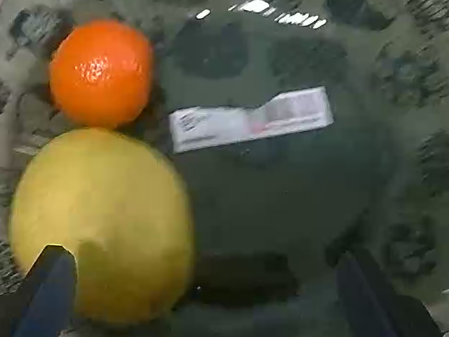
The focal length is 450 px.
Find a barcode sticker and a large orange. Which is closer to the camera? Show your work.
Barcode sticker: pixel (293, 112), depth ~ 21.4 cm
Large orange: pixel (100, 69), depth ~ 18.3 cm
Compare the depths: 18.3 < 21.4
Closer to the camera: large orange
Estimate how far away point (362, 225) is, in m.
0.196
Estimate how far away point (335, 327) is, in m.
0.180
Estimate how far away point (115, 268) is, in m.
0.139
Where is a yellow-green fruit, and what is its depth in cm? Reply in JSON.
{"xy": [96, 194], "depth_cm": 14.3}
